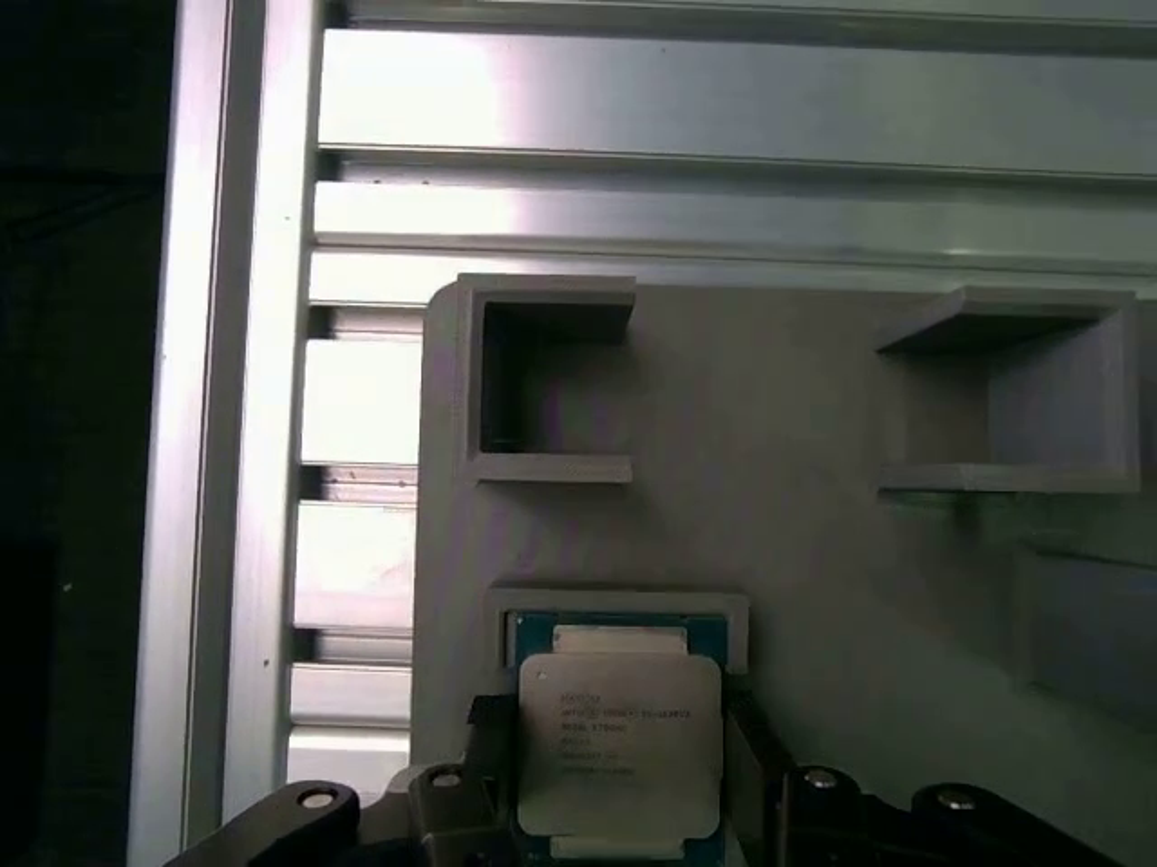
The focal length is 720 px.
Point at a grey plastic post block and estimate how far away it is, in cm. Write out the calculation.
Position in the image: (1018, 378)
Edges: (903, 390), (1138, 390)
Span in the image = 1138 - 903 = 235 px
Real span: about 4.7 cm
Distance = focal length * real span / span in the image = 720 * 4.7 / 235 = 14.4 cm
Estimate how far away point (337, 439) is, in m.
0.178
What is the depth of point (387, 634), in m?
0.176
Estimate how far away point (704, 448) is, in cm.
17.0
